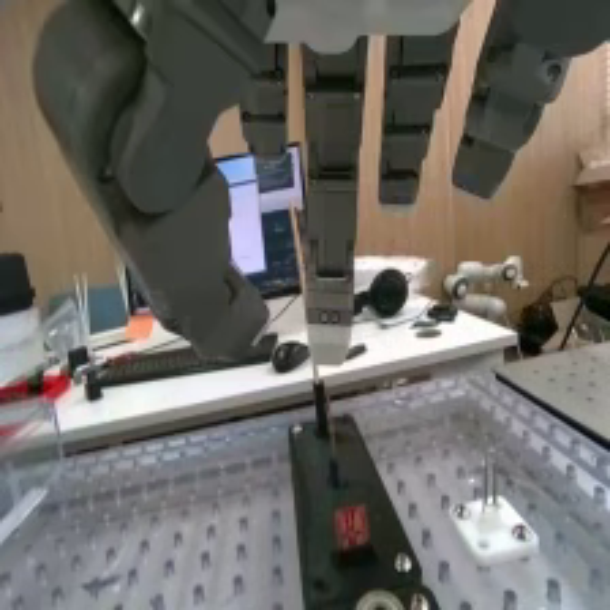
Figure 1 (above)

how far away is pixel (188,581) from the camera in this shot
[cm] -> I'd say 23.9 centimetres.
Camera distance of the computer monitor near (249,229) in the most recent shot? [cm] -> 104.9 centimetres or so.
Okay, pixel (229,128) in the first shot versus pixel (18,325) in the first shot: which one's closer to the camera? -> It's pixel (18,325) in the first shot.
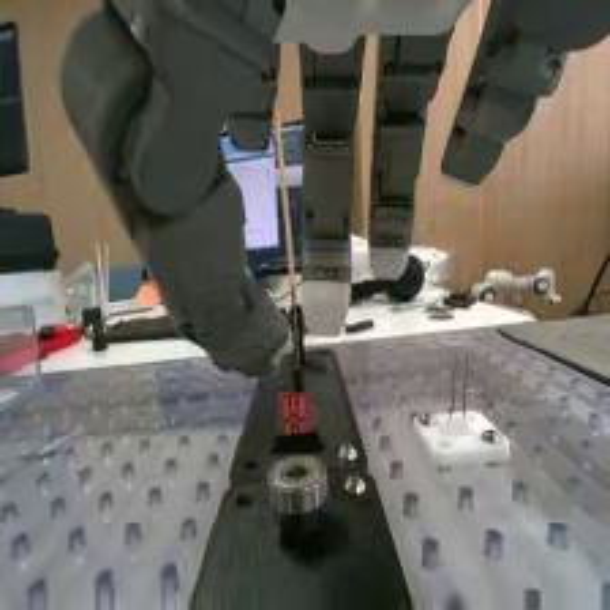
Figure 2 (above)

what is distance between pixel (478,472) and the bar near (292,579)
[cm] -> approx 10.3 centimetres
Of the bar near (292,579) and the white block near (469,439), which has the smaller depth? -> The bar is closer to the camera.
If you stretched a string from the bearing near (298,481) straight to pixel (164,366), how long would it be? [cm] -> Straight line: 29.7 centimetres.
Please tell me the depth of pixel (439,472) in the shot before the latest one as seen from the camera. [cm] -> Roughly 29.6 centimetres from the viewpoint.
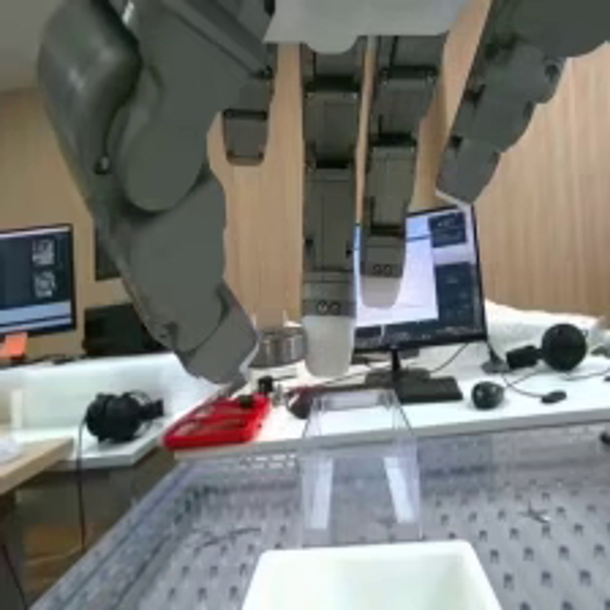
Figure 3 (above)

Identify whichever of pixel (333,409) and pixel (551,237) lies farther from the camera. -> That's pixel (551,237).
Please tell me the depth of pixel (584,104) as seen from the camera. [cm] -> 255.3 centimetres.
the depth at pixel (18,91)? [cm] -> Around 300.2 centimetres.
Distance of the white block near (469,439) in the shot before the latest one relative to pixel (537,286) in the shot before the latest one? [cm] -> Somewhere around 264.3 centimetres.
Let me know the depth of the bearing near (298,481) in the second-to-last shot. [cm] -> 14.0 centimetres or so.
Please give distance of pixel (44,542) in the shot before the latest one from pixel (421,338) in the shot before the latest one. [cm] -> About 33.6 centimetres apart.
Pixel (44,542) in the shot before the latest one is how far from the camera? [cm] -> Estimated at 16.2 centimetres.
